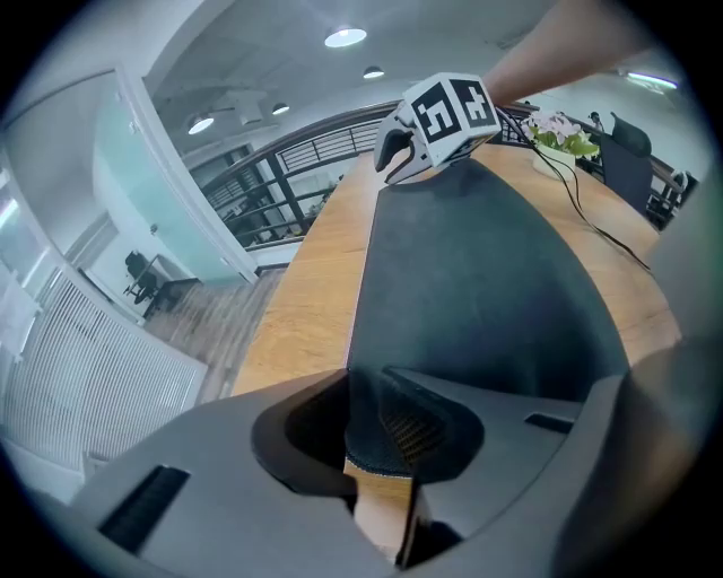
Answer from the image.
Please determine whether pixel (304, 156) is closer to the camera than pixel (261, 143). Nope
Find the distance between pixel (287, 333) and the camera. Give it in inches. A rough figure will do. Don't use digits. Seven inches
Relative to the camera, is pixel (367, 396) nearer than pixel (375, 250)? Yep
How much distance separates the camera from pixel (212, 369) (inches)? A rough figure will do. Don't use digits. Forty-five inches
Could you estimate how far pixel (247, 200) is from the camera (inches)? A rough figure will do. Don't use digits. Two hundred twenty-seven inches
